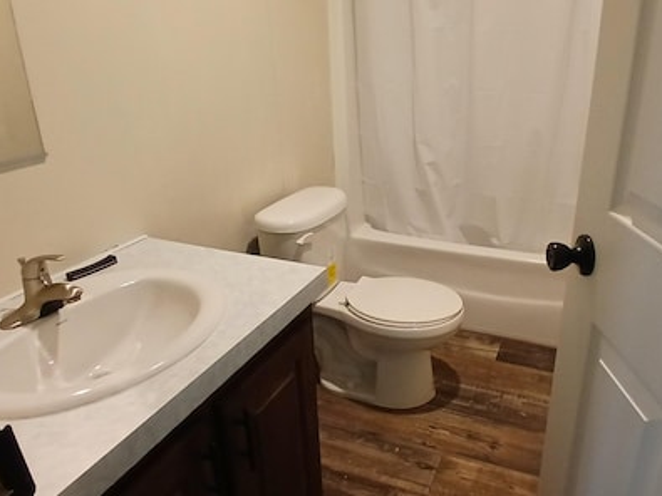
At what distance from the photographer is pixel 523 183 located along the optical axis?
7.25ft

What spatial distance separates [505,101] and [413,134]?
16.3 inches

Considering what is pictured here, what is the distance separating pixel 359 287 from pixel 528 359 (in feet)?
2.73

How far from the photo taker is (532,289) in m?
2.27

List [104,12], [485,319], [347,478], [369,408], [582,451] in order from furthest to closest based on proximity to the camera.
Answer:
1. [485,319]
2. [369,408]
3. [347,478]
4. [104,12]
5. [582,451]

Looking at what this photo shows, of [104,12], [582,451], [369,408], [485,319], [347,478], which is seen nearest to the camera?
[582,451]

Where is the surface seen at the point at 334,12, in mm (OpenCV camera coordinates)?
(19, -974, 2243)

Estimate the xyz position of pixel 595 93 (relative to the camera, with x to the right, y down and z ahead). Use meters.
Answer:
(0.42, -0.25, 0.82)

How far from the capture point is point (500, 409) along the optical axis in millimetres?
1943

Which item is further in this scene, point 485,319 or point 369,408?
point 485,319

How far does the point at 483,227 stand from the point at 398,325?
0.84m

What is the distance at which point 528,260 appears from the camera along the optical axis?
2228 millimetres

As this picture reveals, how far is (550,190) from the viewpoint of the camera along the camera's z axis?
7.11ft

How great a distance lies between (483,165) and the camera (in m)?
2.25

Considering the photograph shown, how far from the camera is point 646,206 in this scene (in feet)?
2.29

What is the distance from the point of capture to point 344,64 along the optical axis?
234 centimetres

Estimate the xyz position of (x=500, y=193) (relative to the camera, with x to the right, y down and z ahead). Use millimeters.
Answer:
(728, -233, 2263)

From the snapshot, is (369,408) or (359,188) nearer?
(369,408)

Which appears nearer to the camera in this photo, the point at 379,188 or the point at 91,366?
the point at 91,366

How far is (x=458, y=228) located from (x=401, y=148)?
17.5 inches

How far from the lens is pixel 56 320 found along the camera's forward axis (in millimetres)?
1038

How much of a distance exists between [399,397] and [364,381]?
0.17 metres

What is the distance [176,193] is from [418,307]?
871mm
